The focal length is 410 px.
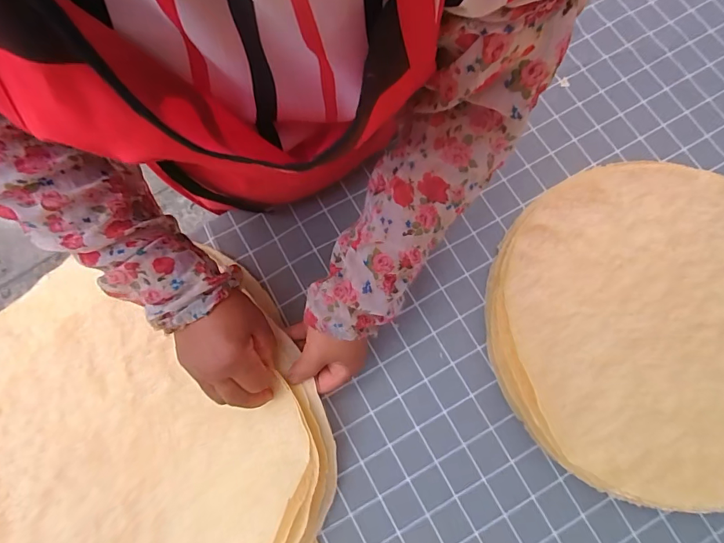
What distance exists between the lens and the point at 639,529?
388 millimetres

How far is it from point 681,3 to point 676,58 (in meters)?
0.079

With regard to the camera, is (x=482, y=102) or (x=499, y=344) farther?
(x=499, y=344)

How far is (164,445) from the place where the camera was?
460 mm

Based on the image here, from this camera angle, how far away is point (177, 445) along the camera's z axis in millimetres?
458

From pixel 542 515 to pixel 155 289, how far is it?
0.434 meters

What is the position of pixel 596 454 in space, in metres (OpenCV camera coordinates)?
(0.237, 0.185, 0.385)

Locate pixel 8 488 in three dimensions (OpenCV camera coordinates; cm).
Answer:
(-35.8, 22.3, 46.5)

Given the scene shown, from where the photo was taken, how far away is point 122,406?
0.479 m

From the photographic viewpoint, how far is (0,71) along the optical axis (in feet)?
0.679

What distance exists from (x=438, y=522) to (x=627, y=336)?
0.931 feet

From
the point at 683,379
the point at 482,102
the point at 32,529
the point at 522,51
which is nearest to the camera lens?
the point at 522,51

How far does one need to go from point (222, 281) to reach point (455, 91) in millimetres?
248

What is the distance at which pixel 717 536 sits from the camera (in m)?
0.379

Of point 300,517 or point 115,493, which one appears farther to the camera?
point 115,493

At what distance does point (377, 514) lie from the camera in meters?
0.430

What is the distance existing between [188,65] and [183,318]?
21.7 centimetres

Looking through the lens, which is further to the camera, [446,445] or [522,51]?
[446,445]

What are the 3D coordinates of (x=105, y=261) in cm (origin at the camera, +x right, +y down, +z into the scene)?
(-20.0, -0.8, 35.1)

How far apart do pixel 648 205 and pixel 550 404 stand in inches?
10.13

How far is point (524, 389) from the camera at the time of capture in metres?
0.395

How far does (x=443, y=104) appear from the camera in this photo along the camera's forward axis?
10.82 inches

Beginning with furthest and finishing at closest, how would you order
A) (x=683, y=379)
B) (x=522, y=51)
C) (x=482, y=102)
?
1. (x=683, y=379)
2. (x=482, y=102)
3. (x=522, y=51)
